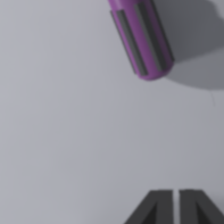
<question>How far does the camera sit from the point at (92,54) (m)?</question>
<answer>0.224 m</answer>
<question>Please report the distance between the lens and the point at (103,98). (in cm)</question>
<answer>23.4 cm</answer>
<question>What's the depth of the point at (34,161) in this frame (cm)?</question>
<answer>25.0 cm</answer>
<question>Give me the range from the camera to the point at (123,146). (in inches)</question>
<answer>9.6 in</answer>
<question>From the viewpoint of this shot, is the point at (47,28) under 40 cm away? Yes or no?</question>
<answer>yes</answer>
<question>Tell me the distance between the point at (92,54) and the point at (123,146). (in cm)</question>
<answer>5.9 cm</answer>
